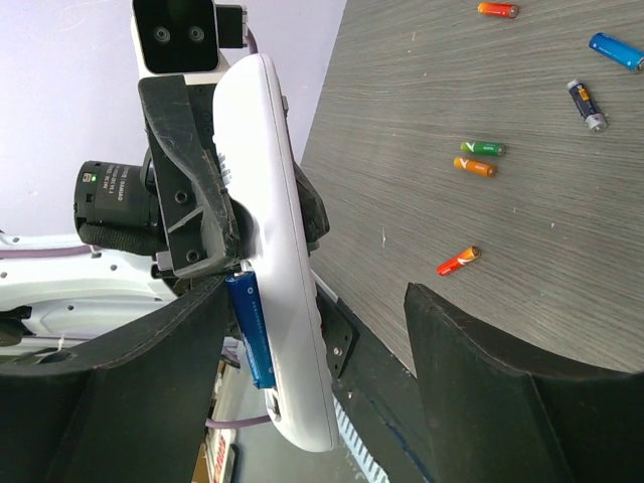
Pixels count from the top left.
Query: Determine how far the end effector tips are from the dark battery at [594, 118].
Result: Approximately 9.0 inches
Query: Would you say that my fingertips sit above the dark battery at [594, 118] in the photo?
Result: No
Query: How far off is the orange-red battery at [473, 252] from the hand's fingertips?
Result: Approximately 8.4 inches
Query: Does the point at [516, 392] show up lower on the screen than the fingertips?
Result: Yes
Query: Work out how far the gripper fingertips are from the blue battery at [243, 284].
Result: Approximately 1.1 inches
